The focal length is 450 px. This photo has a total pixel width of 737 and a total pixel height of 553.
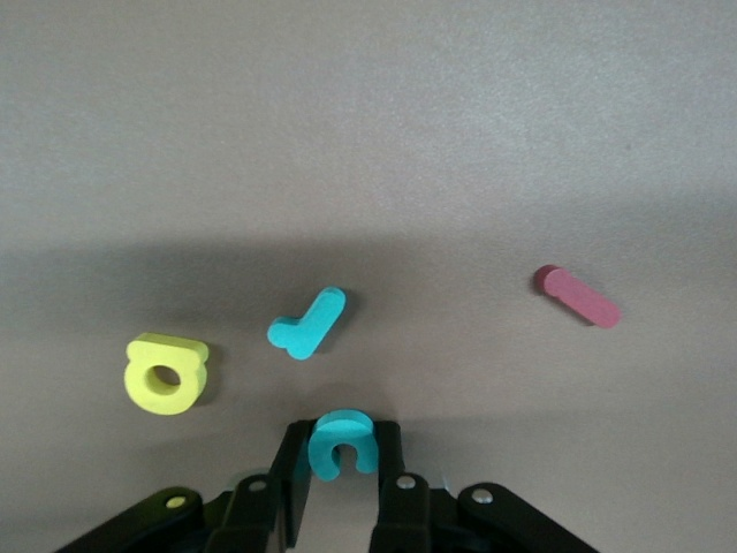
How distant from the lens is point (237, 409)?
0.155 metres

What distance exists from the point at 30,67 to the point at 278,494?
5.69 inches

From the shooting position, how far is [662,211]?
143mm

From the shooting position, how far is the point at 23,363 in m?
0.152

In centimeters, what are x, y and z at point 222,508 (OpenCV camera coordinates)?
(-3.9, 6.0, 11.6)

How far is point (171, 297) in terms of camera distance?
14.8 centimetres

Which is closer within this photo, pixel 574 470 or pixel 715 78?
pixel 715 78

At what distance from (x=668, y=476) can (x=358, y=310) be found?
128 mm

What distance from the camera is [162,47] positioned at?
5.23 inches

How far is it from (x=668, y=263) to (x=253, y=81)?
14.5cm

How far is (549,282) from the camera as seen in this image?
0.140m

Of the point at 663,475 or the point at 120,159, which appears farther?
the point at 663,475

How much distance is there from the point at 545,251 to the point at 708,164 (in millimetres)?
58

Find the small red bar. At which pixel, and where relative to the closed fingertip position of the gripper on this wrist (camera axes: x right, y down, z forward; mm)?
[578,296], offset (76, -57, -23)

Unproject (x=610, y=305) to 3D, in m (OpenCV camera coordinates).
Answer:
(0.077, 0.008, 0.143)

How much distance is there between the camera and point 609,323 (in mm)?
144

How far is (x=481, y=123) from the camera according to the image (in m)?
0.138
